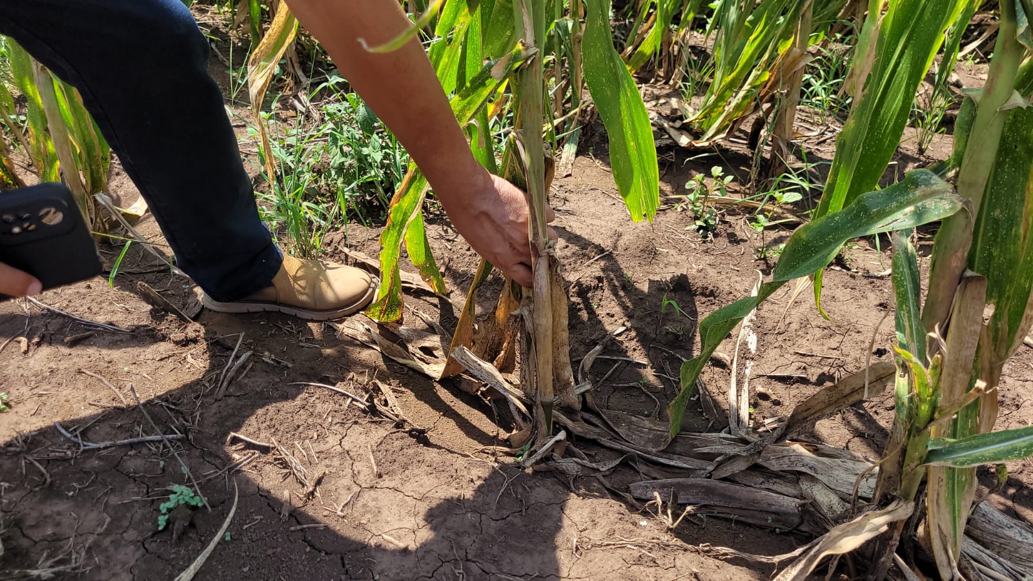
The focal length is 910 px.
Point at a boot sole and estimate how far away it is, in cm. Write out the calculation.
Location: (288, 308)
Endpoints: (206, 306), (371, 300)
Size in the image = √((371 - 206)² + (306 - 300)²) = 165 px
Actual size ≈ 27.2 cm
Depth = focal length · actual size / size in the image = 910 · 27.2 / 165 = 150.0 cm
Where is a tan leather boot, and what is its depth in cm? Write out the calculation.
Location: (308, 293)
Endpoints: (203, 301), (376, 285)
Size in the image = √((376 - 203)² + (301 - 285)²) = 174 px
Actual size ≈ 28.8 cm
Depth = focal length · actual size / size in the image = 910 · 28.8 / 174 = 150.6 cm
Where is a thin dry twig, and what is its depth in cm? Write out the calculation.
Location: (111, 443)
Endpoints: (58, 431), (182, 436)
Size in the image = √((182 - 58)² + (436 - 431)²) = 124 px
Actual size ≈ 16.5 cm
Depth = focal length · actual size / size in the image = 910 · 16.5 / 124 = 121.1 cm
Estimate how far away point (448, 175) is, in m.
1.065
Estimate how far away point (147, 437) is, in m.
1.232
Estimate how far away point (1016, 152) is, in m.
0.987
